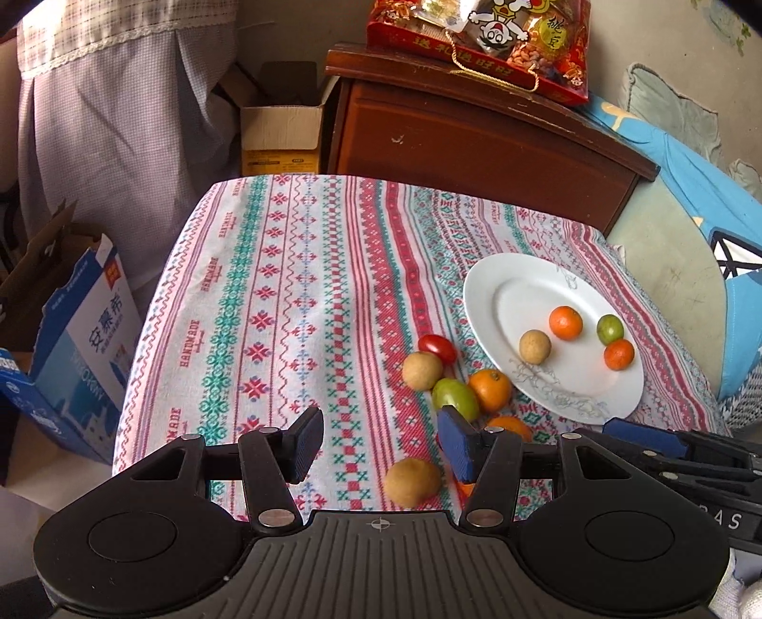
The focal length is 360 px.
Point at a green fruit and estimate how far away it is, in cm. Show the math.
Position in the image: (451, 392)
Edge pixels: (433, 389), (479, 407)
Span in pixels = sqrt((479 - 433)^2 + (407 - 389)^2) = 49 px
Physical span: about 3.2 cm
Distance = focal length * physical span / span in pixels = 360 * 3.2 / 49 = 23.5 cm
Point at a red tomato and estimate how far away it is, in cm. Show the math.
Position in the image: (437, 344)
Edge pixels: (420, 337), (457, 357)
Span in pixels = sqrt((457 - 420)^2 + (357 - 337)^2) = 42 px
Physical span: about 3.0 cm
Distance = focal length * physical span / span in pixels = 360 * 3.0 / 42 = 25.7 cm
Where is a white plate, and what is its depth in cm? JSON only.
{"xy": [512, 293], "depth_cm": 32.7}
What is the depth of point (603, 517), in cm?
5.0
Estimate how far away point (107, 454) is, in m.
0.391
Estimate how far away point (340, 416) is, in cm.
21.3
